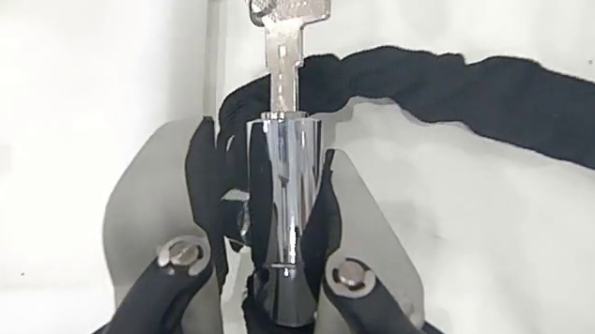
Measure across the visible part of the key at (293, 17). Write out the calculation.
Actual size ≈ 2.0 cm
Edges: (251, 19), (327, 17)
Apparent size = √((327 - 251)² + (19 - 17)²) = 76 px
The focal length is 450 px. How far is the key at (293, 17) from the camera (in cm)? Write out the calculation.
Depth = focal length · actual size / apparent size = 450 · 2.0 / 76 = 11.8 cm
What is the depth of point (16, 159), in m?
0.175
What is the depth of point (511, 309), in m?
0.164
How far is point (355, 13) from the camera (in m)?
0.211
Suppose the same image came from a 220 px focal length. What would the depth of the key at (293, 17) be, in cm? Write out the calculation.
Depth = focal length · actual size / apparent size = 220 · 2.0 / 76 = 5.8 cm
